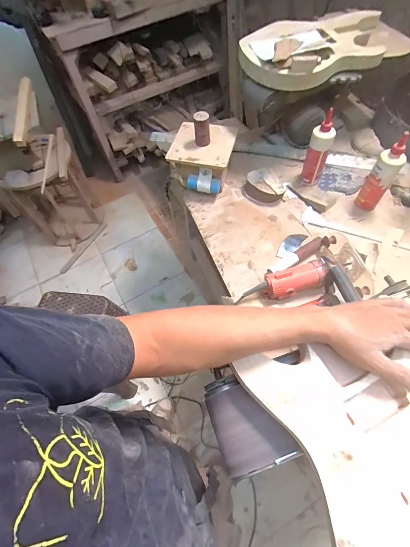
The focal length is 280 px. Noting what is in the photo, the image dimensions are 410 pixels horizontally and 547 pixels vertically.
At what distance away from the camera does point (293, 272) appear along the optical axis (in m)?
0.715

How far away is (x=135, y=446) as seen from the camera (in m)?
0.358

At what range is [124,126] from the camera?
5.647 ft

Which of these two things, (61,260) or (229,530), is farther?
(61,260)

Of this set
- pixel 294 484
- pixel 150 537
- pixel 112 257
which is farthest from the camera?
pixel 112 257

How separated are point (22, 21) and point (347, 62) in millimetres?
1326

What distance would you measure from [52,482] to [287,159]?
1084mm

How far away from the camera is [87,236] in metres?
1.788

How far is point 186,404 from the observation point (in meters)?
1.256

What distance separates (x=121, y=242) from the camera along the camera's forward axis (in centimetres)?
178.6

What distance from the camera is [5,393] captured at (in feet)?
0.602

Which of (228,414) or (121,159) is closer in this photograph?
(228,414)

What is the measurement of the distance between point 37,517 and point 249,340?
0.814 feet

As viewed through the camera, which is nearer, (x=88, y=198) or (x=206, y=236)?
(x=206, y=236)

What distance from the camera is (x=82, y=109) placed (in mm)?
1624

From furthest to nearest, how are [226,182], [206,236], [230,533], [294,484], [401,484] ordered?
[294,484]
[226,182]
[206,236]
[230,533]
[401,484]

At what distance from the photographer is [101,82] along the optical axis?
1416mm

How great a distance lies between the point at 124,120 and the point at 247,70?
3.784 ft

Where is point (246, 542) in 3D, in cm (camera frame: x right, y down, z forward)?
(15.5, 99.3, 102.5)

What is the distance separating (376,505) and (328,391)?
11.8 cm

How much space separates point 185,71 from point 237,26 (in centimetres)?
40.0

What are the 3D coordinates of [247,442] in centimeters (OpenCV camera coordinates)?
(5.6, 22.4, 36.8)

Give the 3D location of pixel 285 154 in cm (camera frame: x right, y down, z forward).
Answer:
(29.8, -43.9, 102.5)
